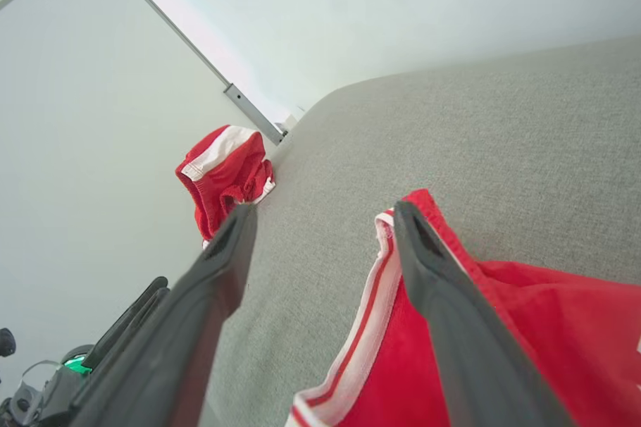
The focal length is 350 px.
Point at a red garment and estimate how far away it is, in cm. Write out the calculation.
Position in the image: (223, 172)
Edge pixels: (194, 199), (263, 144)
Span in pixels = sqrt((263 - 194)**2 + (199 - 144)**2) = 88 px
Actual span ~ 11.9 cm
Distance = focal length * actual span / span in pixels = 350 * 11.9 / 88 = 47.3 cm
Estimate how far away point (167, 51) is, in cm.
97.2
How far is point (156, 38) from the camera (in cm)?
95.1
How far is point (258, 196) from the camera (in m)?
0.480
